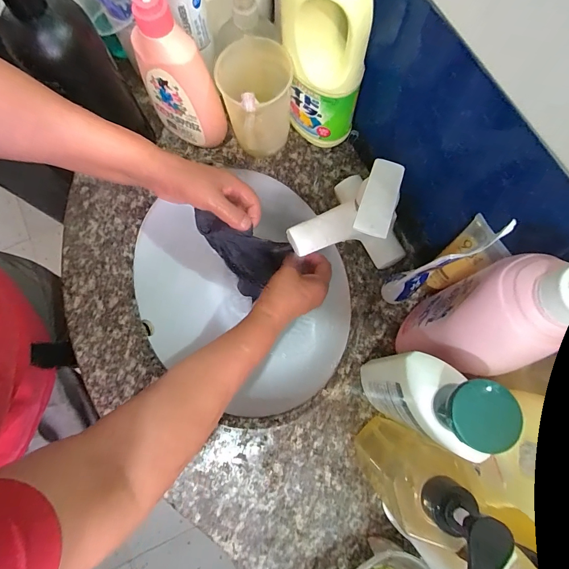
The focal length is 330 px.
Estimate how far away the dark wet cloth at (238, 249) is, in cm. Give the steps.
Opposite edges: (194, 211), (275, 273)
Physical span ≈ 14.6 cm
Span in the image = √((275 - 194)² + (273 - 211)²) = 102 px
Depth = focal length × physical span / span in the image = 330 × 14.6 / 102 = 47.2 cm
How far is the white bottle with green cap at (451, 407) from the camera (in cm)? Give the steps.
Opposite edges: (368, 361), (517, 442)
Physical span ≈ 14.9 cm
Span in the image = √((517 - 368)² + (442 - 361)²) = 170 px
Depth = focal length × physical span / span in the image = 330 × 14.9 / 170 = 28.9 cm
